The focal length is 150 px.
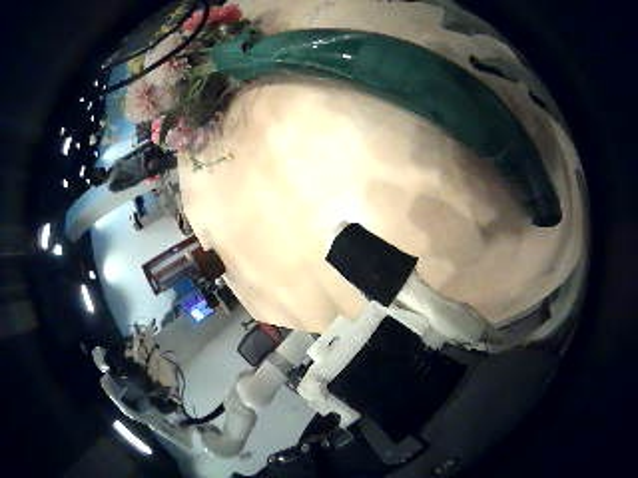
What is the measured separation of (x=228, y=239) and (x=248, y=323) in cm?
216.6

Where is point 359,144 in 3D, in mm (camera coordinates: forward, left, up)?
(102, -36, 70)

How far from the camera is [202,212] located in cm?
42.8

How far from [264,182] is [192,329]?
10.129ft

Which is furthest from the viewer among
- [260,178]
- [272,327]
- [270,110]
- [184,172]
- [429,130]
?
[272,327]

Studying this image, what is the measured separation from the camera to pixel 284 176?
0.160m

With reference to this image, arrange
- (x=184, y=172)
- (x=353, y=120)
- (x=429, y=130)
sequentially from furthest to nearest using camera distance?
1. (x=184, y=172)
2. (x=353, y=120)
3. (x=429, y=130)

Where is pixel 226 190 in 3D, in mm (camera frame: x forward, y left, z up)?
(256, 167, 87)

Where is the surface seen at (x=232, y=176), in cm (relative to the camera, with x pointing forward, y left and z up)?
(22.3, 13.6, 10.0)

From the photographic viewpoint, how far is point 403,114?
0.073 meters

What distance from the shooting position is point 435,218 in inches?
3.63

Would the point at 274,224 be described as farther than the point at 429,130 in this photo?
Yes

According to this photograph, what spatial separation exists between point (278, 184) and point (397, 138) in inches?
5.24

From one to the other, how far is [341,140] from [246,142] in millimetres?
137

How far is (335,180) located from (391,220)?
0.194 feet

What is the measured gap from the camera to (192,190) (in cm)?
41.2

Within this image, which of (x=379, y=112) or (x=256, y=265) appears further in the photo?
(x=256, y=265)

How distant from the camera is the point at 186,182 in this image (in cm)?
43.2

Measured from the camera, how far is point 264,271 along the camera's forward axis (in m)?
0.312

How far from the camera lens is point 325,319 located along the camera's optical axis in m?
0.254

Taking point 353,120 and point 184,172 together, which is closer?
point 353,120

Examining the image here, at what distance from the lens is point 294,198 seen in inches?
6.57

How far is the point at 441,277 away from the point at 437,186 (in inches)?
3.19
